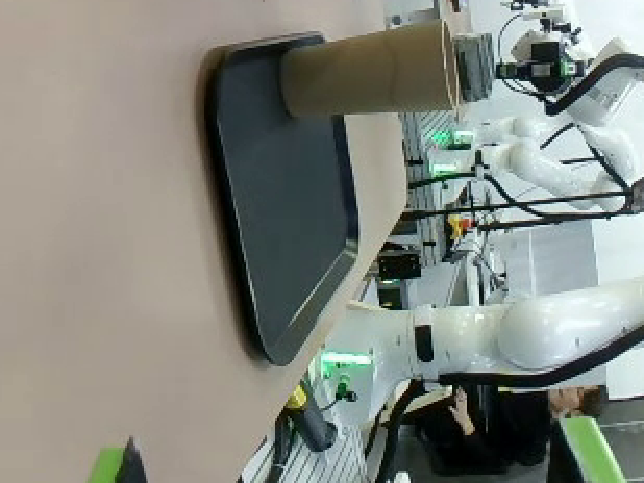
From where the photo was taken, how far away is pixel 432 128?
290.8cm

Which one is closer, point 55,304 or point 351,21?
point 55,304

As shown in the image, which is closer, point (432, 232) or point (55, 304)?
point (55, 304)

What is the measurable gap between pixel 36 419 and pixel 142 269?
132 millimetres

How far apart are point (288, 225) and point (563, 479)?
0.572 m

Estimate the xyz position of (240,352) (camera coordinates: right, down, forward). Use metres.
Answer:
(-0.062, 0.085, 0.571)

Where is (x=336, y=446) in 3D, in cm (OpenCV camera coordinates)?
(2.2, 34.9, 125.4)

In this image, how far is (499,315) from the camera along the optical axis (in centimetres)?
112.2

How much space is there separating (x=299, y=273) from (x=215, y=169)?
180 mm

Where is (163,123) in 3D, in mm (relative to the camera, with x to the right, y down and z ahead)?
(-104, -76, 482)

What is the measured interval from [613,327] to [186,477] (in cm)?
76.4

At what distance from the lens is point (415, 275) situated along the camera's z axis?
108.90 inches

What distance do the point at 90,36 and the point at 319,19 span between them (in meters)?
0.483

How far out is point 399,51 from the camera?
64.5cm

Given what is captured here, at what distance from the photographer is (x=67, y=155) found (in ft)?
1.247

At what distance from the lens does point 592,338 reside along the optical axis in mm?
1038

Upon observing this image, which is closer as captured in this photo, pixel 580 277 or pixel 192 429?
pixel 192 429

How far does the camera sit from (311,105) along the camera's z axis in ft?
2.280

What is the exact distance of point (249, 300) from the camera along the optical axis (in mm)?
567

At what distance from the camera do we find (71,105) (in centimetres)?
38.4

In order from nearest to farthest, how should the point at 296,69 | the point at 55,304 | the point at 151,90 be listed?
the point at 55,304 < the point at 151,90 < the point at 296,69

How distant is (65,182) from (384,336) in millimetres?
828

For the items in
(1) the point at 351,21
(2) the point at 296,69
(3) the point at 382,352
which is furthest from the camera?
(3) the point at 382,352
